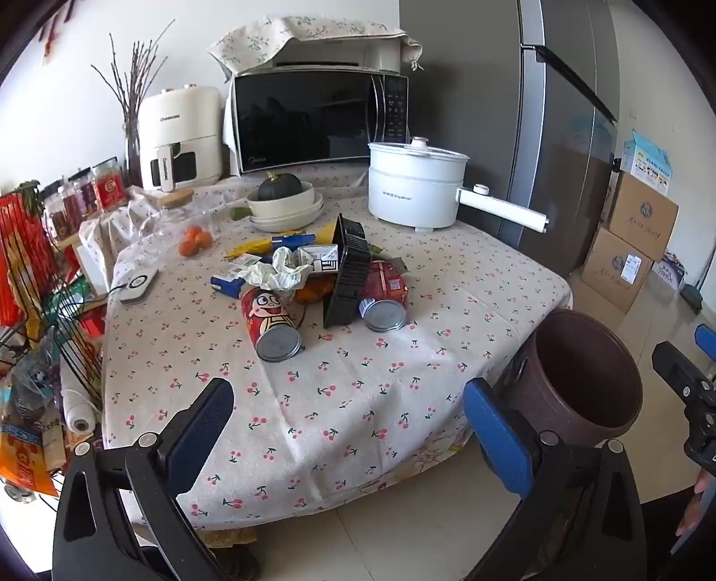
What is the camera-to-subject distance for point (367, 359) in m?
0.299

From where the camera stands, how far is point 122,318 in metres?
0.335

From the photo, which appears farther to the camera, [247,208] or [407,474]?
[247,208]

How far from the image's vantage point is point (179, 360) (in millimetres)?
285

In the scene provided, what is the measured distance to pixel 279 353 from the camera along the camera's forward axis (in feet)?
0.958

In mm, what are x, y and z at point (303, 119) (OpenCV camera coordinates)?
(-116, -446, 560)

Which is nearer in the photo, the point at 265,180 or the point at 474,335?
the point at 474,335

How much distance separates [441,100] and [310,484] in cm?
100.5

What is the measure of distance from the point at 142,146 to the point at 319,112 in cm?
47.4

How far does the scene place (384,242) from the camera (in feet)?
1.714

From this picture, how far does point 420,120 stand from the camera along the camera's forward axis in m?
0.803

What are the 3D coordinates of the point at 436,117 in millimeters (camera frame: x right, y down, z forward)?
(289, -614, 733)

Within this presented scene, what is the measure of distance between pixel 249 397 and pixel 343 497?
0.149 m

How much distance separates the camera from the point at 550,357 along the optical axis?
46.3 centimetres

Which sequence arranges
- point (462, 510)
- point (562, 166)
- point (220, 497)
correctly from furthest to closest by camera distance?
point (562, 166) > point (462, 510) > point (220, 497)

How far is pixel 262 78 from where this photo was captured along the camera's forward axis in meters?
0.458

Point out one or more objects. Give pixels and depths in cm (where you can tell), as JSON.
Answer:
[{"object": "red cartoon can", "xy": [269, 324], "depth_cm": 28.4}, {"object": "white electric pot", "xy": [414, 188], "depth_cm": 51.9}, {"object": "black plastic tray", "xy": [349, 273]}, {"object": "blue carton", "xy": [226, 283], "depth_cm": 37.3}, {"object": "crumpled white wrapper", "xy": [280, 271], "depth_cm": 32.2}, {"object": "table", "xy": [358, 402], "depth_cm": 24.8}]

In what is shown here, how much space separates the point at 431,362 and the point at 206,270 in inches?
15.83
